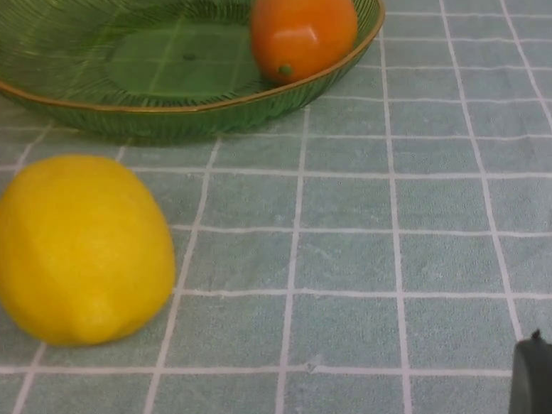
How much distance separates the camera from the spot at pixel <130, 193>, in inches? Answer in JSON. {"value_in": 10.4}
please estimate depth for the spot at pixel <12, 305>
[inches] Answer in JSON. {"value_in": 9.7}
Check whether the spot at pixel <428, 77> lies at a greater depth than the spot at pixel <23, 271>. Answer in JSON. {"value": true}
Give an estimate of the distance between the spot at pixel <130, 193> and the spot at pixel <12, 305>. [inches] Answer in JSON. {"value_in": 2.3}
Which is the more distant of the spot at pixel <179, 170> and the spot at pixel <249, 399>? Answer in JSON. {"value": "spot at pixel <179, 170>"}
